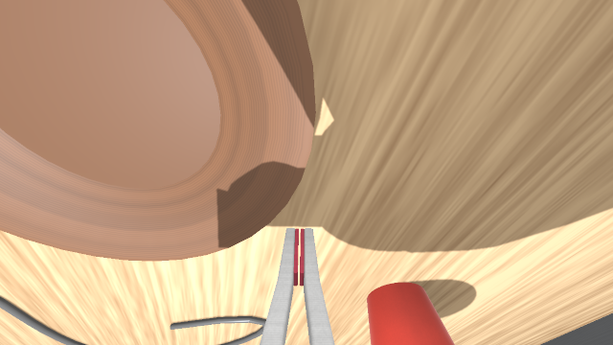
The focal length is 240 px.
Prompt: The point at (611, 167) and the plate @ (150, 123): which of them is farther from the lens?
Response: the point at (611, 167)

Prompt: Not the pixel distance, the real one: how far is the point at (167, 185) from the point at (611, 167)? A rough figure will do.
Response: 212 millimetres

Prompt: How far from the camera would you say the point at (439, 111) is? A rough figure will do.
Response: 96 millimetres

